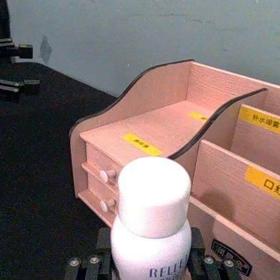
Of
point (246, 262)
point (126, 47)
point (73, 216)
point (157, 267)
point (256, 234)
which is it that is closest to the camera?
point (157, 267)

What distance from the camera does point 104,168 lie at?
0.972 feet

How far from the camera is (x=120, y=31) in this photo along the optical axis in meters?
0.573

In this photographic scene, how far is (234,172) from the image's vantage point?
0.788 feet

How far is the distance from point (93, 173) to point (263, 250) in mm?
185

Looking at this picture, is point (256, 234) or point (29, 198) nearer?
point (256, 234)

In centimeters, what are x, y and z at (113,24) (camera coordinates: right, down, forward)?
(-5.4, -23.0, 58.2)

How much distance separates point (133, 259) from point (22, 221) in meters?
0.217

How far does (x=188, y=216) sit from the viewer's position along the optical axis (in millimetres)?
215

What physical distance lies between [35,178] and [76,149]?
98 mm

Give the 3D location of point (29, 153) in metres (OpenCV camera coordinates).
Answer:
(-0.161, 0.020, 0.420)

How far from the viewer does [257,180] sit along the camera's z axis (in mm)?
226

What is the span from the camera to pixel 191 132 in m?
0.323

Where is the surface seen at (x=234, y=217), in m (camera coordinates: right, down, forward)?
(0.083, 0.069, 0.255)

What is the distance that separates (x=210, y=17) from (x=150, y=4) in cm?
12.1

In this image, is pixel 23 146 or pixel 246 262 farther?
pixel 23 146

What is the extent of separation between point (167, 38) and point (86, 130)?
269mm

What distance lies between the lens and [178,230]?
0.130 metres

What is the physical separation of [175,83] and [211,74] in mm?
46

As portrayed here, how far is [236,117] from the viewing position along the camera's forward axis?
0.291m

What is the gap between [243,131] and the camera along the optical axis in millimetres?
292

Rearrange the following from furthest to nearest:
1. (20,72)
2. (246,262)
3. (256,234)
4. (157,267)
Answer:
(20,72)
(256,234)
(246,262)
(157,267)

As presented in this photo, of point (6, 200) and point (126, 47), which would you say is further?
point (126, 47)
